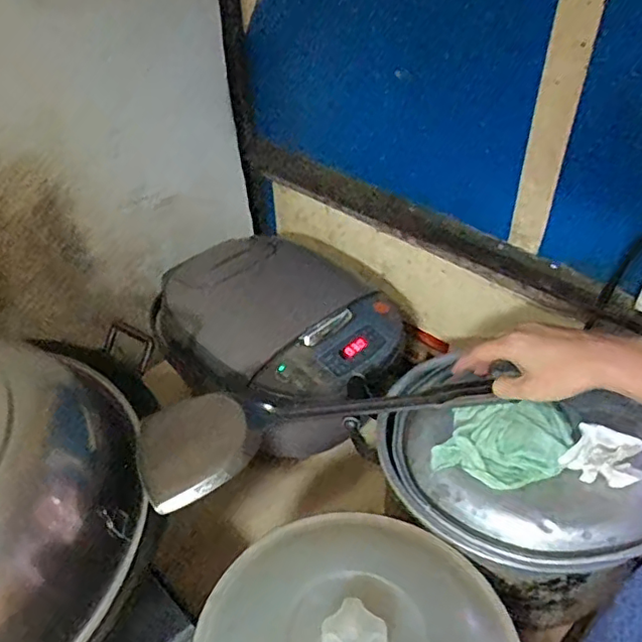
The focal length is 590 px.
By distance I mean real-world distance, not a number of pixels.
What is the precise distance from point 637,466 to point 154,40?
2.363 feet

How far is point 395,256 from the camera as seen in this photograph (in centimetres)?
82.5

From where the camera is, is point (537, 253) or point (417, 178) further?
point (417, 178)

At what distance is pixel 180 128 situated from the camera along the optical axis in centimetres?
82.4

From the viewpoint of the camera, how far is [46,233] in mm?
741

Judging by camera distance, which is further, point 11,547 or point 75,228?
point 75,228

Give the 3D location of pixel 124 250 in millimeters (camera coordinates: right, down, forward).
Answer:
(-275, -98, 822)

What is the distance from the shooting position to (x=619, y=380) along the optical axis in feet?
1.525

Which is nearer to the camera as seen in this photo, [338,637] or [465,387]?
[338,637]

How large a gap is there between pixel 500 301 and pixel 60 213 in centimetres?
55.6

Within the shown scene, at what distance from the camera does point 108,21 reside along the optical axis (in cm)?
71.9

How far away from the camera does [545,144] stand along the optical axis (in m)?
0.613

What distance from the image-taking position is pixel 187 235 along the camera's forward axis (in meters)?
0.882

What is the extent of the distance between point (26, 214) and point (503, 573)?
2.152ft

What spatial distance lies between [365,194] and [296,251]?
4.70 inches

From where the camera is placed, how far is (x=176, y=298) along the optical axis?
73.2 centimetres

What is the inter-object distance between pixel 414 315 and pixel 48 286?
0.501 metres

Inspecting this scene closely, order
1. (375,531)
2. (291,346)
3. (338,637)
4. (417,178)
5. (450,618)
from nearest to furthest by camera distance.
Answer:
(338,637)
(450,618)
(375,531)
(291,346)
(417,178)

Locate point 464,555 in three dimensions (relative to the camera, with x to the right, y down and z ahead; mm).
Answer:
(123, 203, 505)

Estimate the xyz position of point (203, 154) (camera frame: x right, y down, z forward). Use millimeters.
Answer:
(-171, -239, 864)

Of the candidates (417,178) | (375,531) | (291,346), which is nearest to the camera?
(375,531)

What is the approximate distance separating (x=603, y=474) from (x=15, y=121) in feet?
2.272

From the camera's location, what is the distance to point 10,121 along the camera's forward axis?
2.148 feet
